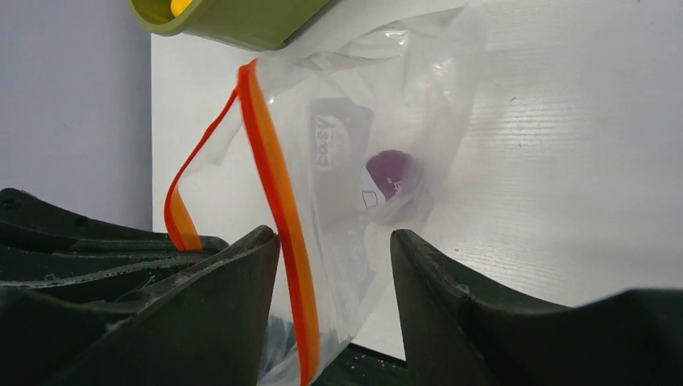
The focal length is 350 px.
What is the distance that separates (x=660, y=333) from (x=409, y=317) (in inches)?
3.38

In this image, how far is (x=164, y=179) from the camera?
637 millimetres

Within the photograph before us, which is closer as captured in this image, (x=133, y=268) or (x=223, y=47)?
(x=133, y=268)

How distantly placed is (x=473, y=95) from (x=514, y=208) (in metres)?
0.124

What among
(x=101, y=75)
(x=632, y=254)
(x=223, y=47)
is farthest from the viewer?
(x=101, y=75)

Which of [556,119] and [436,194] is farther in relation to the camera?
[436,194]

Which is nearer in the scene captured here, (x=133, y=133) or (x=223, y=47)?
(x=223, y=47)

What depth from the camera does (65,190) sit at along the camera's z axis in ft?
1.894

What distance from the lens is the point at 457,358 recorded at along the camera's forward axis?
6.9cm

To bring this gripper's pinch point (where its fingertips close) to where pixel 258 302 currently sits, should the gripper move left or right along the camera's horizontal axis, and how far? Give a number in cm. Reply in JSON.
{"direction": "left", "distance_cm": 2.5}

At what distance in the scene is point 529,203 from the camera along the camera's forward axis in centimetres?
34.0

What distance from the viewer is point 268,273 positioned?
0.135m

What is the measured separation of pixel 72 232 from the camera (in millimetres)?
182

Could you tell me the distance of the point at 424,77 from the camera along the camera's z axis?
0.386m

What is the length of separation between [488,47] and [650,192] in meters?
0.196

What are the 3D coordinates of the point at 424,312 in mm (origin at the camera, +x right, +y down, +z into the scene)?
(23, 33, 94)

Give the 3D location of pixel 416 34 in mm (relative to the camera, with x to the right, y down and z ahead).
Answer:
(87, -175, 387)

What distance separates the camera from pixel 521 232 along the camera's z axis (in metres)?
0.345

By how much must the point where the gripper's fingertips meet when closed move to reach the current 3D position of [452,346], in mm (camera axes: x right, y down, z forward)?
(26, 14, -78)

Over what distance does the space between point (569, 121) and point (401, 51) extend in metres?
0.189

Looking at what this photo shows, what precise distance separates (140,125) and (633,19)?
2.412 feet

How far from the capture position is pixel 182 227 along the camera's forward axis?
0.190m

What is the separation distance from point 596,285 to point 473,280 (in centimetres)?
31.1

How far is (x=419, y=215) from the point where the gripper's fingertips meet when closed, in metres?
0.267

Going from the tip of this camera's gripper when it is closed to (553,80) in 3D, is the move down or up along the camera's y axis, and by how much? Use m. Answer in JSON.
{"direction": "up", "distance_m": 0.124}

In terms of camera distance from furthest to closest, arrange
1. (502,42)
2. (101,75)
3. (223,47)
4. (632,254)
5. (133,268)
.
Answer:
(101,75) → (223,47) → (502,42) → (632,254) → (133,268)

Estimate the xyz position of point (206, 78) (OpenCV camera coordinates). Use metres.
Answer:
(-0.216, -0.185, 0.565)
